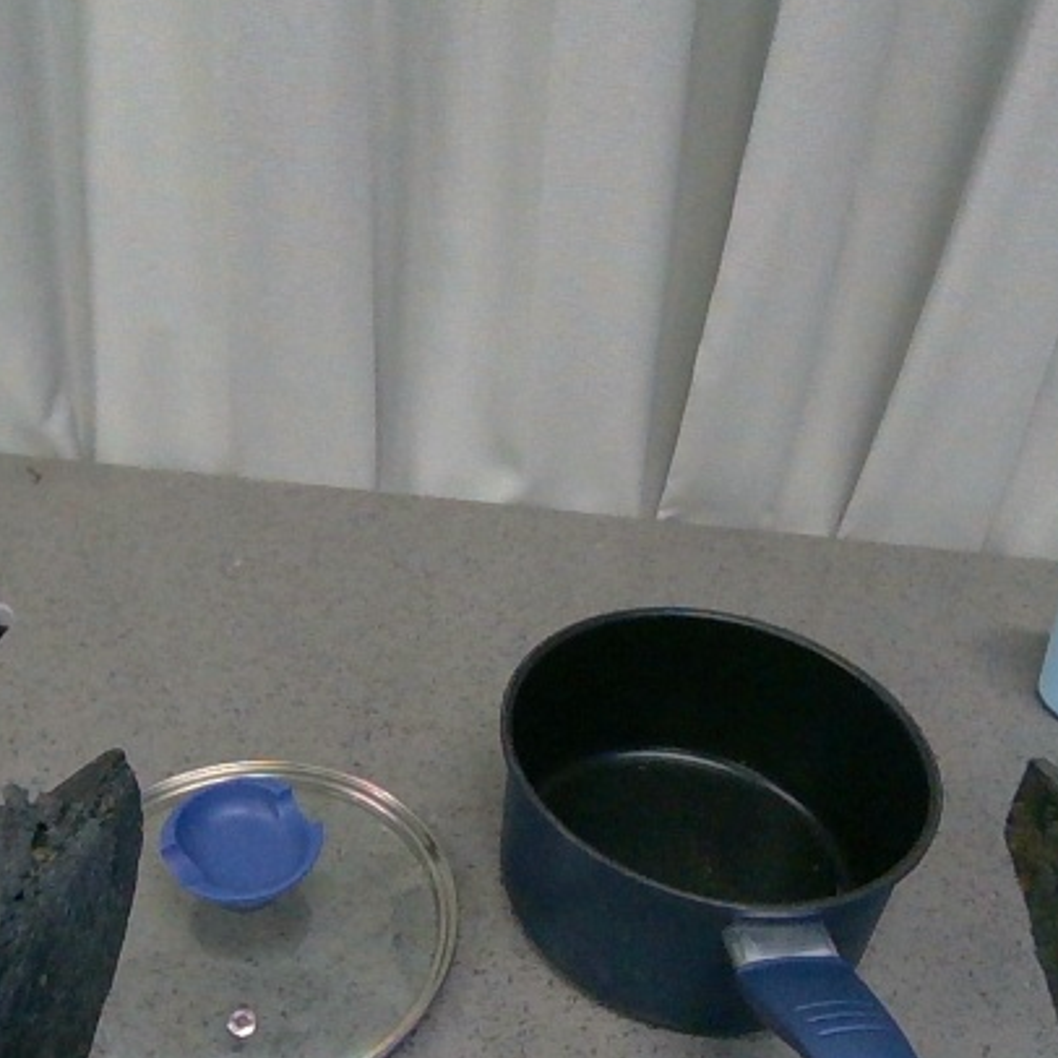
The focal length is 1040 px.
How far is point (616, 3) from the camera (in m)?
0.55
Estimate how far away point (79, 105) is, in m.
0.62
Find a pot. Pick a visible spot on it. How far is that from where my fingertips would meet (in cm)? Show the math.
Where the fingertips would meet: at (575, 789), depth ~ 10.2 cm
Pot: at (723, 798), depth ~ 48.5 cm
Forward = object depth - fingertip depth = 48.5 - 10.2 = 38.3 cm
Right of the fingertips ~ 10.8 cm
Down from the fingertips ~ 7.4 cm
Straight-line distance = sqrt(forward**2 + right**2 + down**2) = sqrt(38.3**2 + 10.8**2 + 7.4**2) = 40.5 cm
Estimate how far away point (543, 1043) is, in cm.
38.5
